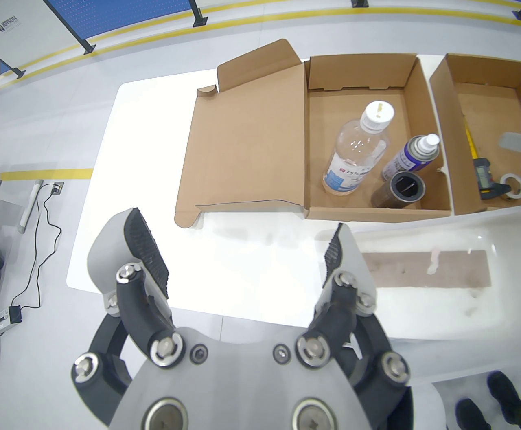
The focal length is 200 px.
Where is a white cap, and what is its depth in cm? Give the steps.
Pixel: (377, 116)
Edges: (364, 110), (388, 123)
Span in the image = √((388 - 364)² + (123 - 110)²) = 27 px
Actual span ≈ 2.9 cm
Distance = focal length · actual span / span in the image = 200 · 2.9 / 27 = 21.5 cm
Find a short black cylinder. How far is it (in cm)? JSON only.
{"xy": [401, 190], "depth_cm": 29.9}
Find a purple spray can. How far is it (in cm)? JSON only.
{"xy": [410, 158], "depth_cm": 27.9}
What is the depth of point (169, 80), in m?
0.533
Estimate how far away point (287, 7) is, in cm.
161.9
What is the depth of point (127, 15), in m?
1.799
